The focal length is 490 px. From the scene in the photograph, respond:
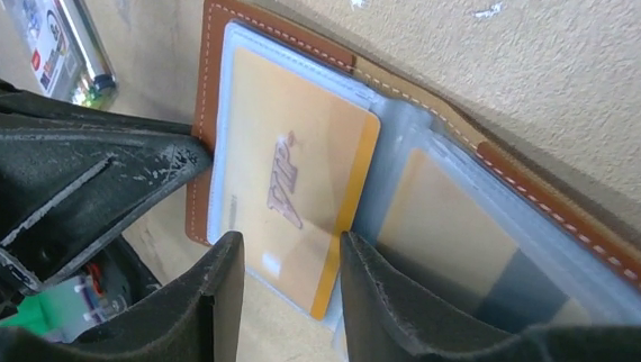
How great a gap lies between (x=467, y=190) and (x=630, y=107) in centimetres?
3.6

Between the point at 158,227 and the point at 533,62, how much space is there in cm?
24.5

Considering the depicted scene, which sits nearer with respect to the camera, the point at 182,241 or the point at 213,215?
the point at 213,215

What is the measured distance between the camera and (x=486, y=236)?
0.380 ft

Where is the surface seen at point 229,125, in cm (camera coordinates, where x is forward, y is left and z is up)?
(16.3, 3.1, 1.9)

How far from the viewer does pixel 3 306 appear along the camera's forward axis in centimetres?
17.1

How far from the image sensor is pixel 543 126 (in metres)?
0.105

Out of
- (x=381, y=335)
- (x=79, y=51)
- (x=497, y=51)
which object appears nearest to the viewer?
(x=381, y=335)

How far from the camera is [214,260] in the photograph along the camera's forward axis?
11.4 cm

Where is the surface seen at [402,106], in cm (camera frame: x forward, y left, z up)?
(12.0, -2.0, 1.8)

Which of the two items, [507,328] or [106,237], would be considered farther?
[106,237]

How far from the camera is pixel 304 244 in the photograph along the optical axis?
6.38 inches

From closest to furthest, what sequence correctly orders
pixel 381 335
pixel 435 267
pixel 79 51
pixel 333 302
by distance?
1. pixel 381 335
2. pixel 435 267
3. pixel 333 302
4. pixel 79 51

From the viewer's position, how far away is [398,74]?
0.418ft

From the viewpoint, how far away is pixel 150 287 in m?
0.328

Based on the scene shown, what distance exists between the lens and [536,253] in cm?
10.7

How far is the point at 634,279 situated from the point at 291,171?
3.64 inches

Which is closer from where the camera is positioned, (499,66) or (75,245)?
(499,66)

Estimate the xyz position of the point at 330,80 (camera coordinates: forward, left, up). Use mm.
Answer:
(130, -2, 27)

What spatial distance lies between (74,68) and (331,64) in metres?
0.197

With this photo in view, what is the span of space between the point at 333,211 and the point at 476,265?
0.045 meters

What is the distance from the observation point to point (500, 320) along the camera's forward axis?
0.121m

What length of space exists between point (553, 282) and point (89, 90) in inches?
10.11
